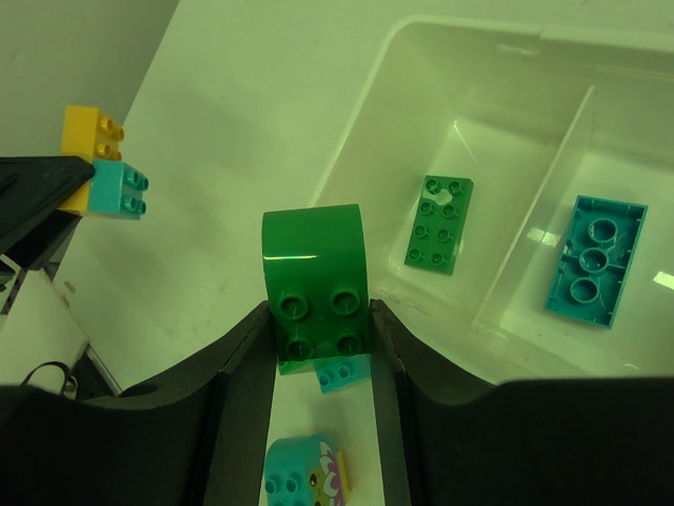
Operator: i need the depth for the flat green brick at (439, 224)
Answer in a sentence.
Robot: The camera is 10.7 inches from the flat green brick at (439, 224).
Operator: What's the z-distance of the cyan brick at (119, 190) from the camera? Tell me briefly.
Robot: Roughly 9.7 inches.
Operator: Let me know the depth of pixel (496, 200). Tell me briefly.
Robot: 10.4 inches from the camera.
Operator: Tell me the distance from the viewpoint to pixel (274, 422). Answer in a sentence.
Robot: It's roughly 12.9 inches from the lens.
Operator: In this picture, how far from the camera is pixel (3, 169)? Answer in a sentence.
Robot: I'd estimate 8.9 inches.
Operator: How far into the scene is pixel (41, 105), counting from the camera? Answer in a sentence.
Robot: The camera is 20.2 inches from pixel (41, 105).
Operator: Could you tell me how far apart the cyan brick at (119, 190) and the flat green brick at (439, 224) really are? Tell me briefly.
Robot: Somewhere around 7.8 inches.
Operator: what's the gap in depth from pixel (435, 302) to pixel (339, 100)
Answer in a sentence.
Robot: That's about 2.8 inches.
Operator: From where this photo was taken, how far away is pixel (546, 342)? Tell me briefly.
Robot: Roughly 9.3 inches.
